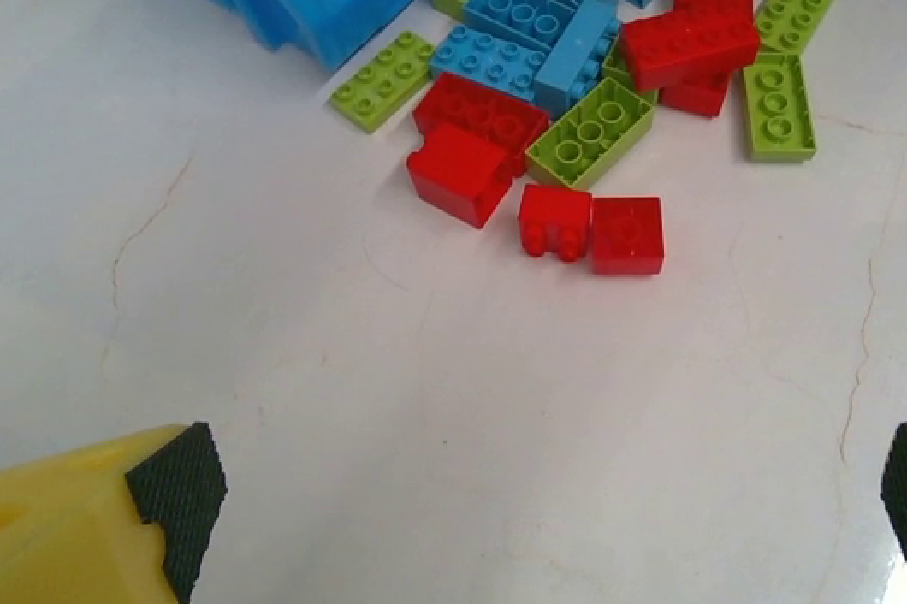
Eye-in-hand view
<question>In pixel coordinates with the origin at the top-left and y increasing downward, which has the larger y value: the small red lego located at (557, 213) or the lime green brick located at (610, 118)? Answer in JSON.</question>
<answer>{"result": "the small red lego"}</answer>
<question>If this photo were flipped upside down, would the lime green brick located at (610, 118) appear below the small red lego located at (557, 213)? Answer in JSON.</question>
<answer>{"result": "yes"}</answer>
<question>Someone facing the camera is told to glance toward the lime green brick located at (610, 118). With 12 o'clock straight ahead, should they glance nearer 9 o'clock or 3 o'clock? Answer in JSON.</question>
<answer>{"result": "9 o'clock"}</answer>
